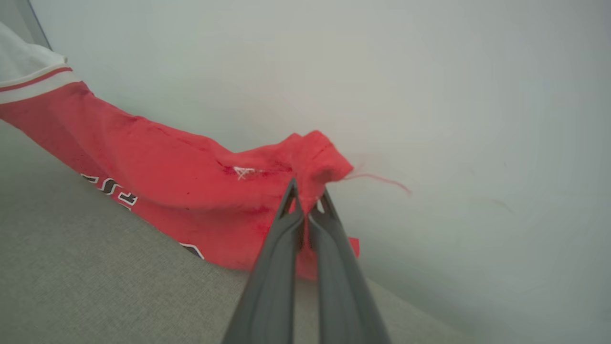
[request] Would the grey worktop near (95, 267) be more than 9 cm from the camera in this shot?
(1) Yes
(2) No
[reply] (1)
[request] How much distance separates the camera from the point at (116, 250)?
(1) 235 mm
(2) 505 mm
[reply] (1)
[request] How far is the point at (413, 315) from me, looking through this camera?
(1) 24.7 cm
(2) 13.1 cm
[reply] (1)
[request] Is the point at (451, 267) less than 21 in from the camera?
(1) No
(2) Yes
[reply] (2)
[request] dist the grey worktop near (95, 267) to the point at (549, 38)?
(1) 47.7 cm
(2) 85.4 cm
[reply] (1)
